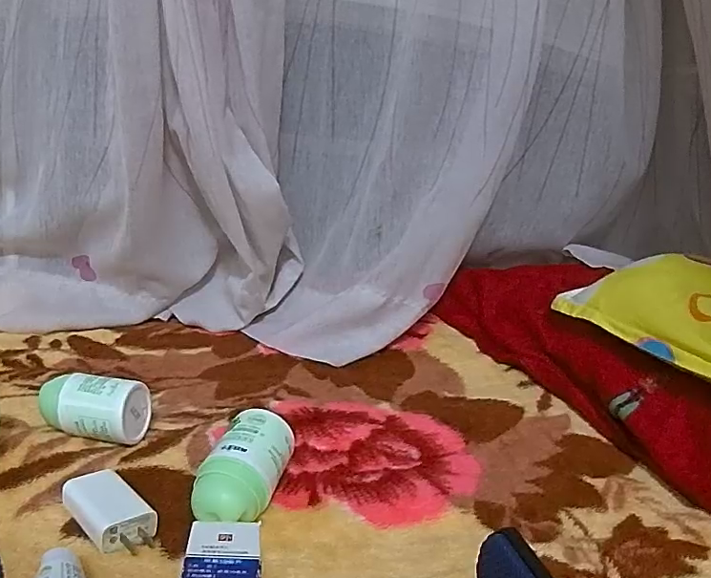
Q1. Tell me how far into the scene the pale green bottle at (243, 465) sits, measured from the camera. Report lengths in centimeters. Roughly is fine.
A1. 33 centimeters

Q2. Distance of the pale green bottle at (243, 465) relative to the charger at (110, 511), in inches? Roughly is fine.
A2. 3 inches

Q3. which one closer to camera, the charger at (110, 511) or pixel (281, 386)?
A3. the charger at (110, 511)

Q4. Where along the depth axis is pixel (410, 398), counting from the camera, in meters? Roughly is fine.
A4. 0.54 meters

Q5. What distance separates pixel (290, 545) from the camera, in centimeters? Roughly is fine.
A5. 32 centimeters

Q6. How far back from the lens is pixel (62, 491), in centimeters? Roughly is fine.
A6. 31 centimeters

